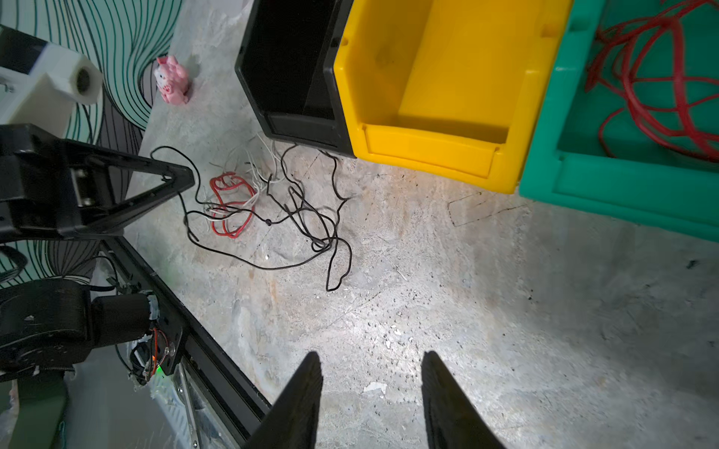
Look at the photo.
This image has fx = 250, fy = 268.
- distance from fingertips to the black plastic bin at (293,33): 0.285 m
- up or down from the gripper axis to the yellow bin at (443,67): up
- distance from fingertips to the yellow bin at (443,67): 0.213 m
